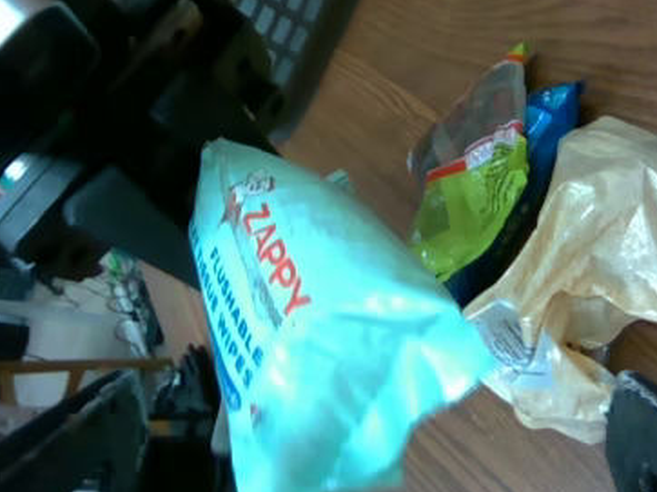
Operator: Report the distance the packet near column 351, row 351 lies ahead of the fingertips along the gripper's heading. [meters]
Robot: 0.005 meters
